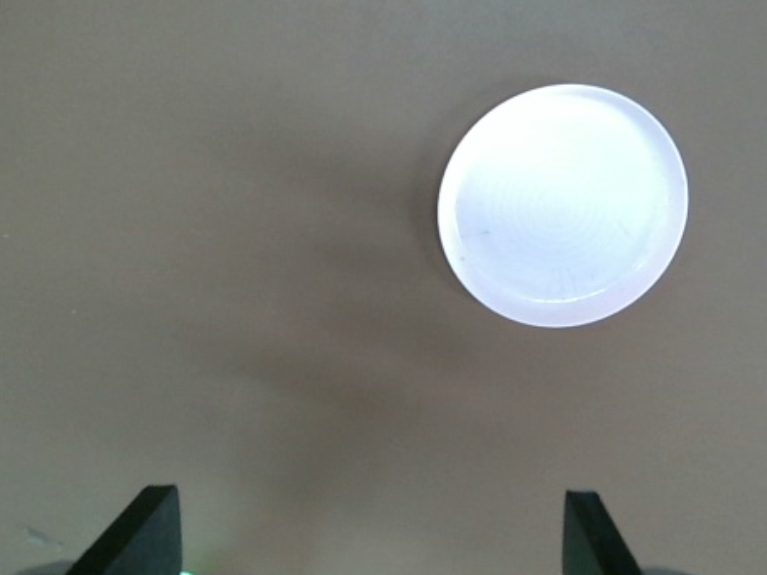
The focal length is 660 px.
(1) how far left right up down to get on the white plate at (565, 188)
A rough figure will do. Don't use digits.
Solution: right twelve centimetres / up eight centimetres
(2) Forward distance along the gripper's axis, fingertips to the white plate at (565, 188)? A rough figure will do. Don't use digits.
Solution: thirty-four centimetres
